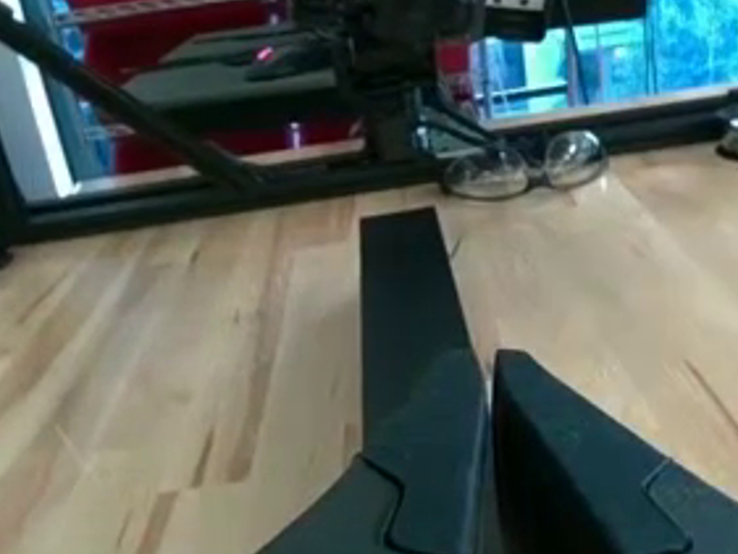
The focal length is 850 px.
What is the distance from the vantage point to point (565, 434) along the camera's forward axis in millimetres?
80

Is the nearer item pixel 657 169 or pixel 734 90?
pixel 657 169

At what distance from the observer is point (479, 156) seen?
0.73 meters

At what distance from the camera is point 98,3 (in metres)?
2.43

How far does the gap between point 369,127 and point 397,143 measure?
2.9 cm

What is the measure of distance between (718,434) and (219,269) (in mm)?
383

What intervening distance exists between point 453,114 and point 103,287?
1.076ft

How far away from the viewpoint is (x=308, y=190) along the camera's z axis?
748 millimetres

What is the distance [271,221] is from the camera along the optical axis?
0.71 meters

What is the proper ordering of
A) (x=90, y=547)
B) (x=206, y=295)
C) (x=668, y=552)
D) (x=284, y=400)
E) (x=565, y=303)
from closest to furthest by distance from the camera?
(x=668, y=552) → (x=90, y=547) → (x=284, y=400) → (x=565, y=303) → (x=206, y=295)

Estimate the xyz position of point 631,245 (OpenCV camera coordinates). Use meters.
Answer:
(0.175, -0.021, 0.559)

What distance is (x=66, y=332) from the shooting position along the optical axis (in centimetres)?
57.6

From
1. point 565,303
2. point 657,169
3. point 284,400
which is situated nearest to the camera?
point 284,400

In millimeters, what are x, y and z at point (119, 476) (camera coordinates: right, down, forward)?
(-118, 95, 416)

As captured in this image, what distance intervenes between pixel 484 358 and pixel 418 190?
0.984 feet

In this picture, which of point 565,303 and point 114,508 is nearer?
point 114,508

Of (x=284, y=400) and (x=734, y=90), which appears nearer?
(x=284, y=400)

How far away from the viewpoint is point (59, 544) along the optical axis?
0.38 m

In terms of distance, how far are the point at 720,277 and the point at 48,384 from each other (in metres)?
0.40

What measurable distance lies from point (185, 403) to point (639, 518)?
0.42 m

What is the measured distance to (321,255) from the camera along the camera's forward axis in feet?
2.06

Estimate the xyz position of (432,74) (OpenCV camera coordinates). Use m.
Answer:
(0.054, -0.171, 0.713)

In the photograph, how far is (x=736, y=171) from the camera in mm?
656
